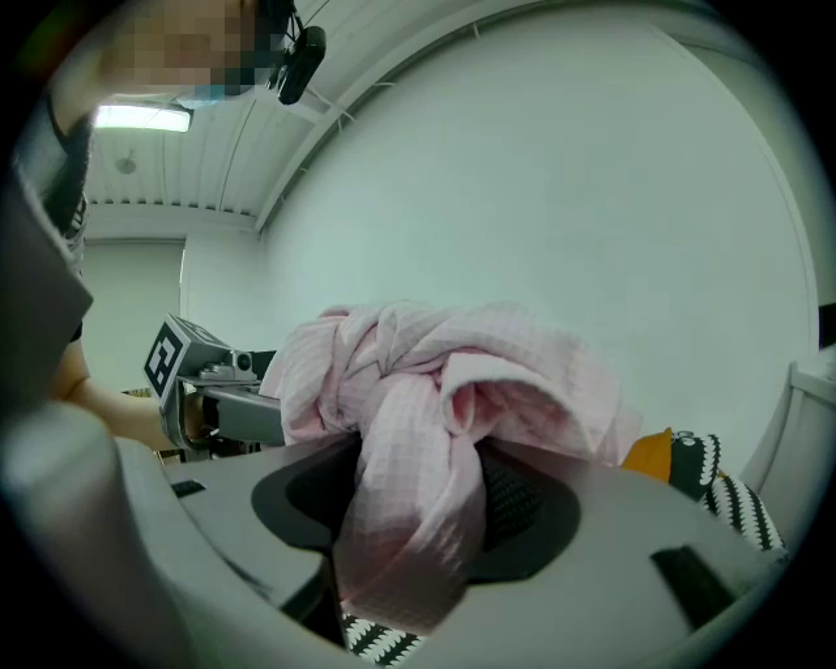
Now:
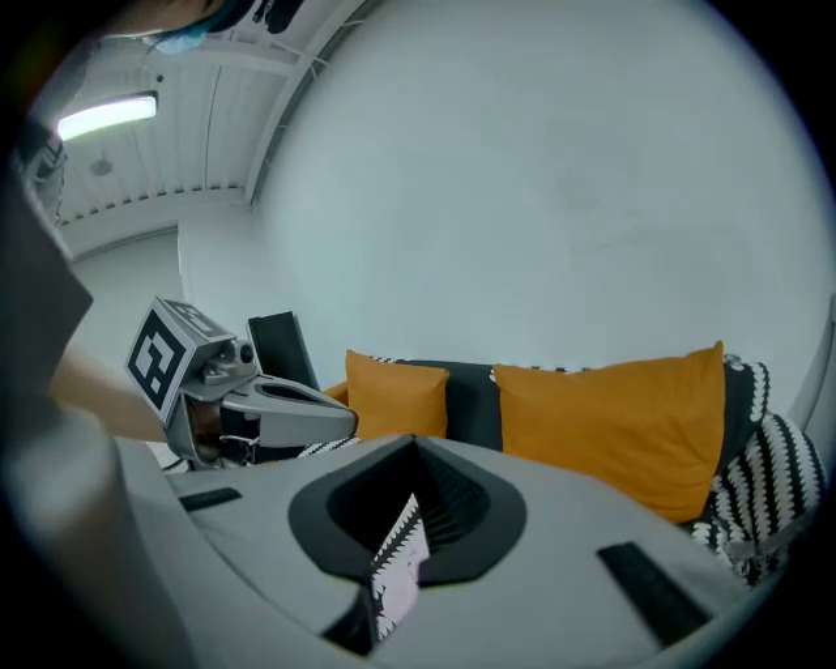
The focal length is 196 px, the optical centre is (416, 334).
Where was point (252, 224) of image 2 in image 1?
[258, 253]
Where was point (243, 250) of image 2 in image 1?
[246, 276]
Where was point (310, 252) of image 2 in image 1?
[310, 299]
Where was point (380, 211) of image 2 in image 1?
[377, 282]
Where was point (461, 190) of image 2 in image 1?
[444, 281]
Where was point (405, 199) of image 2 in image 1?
[398, 278]
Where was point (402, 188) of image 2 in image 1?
[397, 268]
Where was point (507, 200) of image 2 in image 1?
[480, 298]
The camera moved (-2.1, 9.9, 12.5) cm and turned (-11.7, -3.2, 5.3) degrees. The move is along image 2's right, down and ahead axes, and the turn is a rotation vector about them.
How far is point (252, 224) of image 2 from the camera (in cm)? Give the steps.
Match in image 1: (258, 253)
Lens distortion: too large to triangulate
Estimated depth ≈ 224.1 cm
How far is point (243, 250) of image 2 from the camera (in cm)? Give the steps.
Match in image 1: (246, 276)
Lens distortion: too large to triangulate
Estimated depth ≈ 216.0 cm
